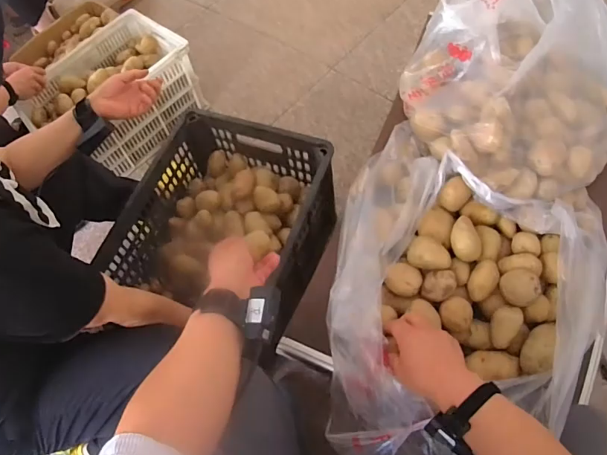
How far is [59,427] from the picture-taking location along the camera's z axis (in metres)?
0.61

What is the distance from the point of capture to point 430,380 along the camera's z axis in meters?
0.50

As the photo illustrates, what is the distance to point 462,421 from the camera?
1.526ft

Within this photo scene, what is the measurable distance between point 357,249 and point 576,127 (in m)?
0.50

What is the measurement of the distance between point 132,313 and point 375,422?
0.39 meters

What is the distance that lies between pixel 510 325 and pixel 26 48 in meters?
1.78

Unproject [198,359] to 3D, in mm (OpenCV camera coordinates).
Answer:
(-106, 141, 460)

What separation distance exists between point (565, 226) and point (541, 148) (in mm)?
163

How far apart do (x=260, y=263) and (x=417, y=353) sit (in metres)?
0.27

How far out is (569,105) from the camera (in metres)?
0.75

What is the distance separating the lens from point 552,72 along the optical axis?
773mm

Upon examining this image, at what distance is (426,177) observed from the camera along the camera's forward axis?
0.77 metres

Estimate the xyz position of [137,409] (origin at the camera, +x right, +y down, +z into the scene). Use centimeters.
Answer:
(-16.1, 19.0, 41.9)

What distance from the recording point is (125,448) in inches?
14.29

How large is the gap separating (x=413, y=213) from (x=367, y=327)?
20.9 cm

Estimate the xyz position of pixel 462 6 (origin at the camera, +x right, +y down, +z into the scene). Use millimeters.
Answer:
(335, -428, 807)

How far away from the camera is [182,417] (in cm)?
42.3

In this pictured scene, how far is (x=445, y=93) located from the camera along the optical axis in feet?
2.80
